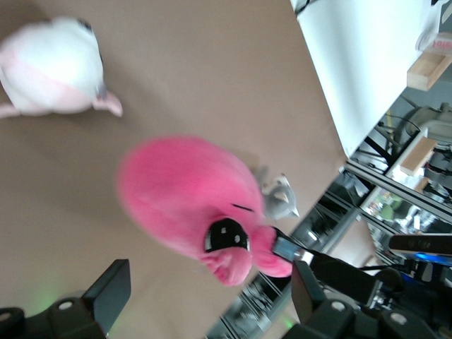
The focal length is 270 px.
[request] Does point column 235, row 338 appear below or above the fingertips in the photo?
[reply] Below.
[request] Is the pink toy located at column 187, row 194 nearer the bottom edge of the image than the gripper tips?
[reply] No.
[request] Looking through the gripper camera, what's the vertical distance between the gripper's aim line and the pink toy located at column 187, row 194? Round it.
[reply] Up 0.02 meters.
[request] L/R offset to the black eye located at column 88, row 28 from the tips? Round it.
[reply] Left 0.16 meters.
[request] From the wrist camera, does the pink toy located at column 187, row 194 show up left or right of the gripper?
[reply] Left.
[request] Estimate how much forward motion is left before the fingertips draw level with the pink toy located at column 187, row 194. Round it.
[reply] 0.17 meters.
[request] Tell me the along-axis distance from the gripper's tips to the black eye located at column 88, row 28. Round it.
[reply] 0.18 meters.
